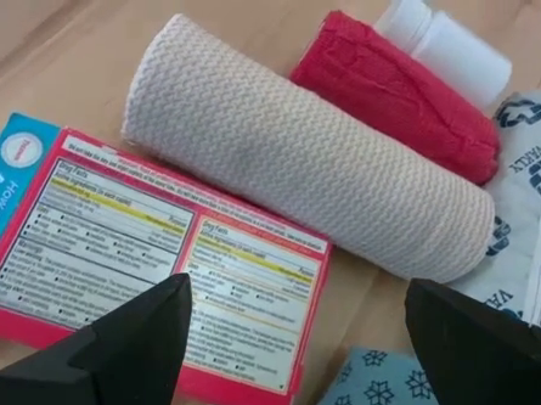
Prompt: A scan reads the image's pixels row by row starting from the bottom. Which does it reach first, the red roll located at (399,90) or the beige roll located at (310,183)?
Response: the beige roll

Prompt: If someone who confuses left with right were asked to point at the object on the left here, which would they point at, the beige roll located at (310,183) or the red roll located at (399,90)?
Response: the red roll

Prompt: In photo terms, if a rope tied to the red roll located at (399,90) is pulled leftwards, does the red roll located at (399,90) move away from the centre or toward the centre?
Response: toward the centre

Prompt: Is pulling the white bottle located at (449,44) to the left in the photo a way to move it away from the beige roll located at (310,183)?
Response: no

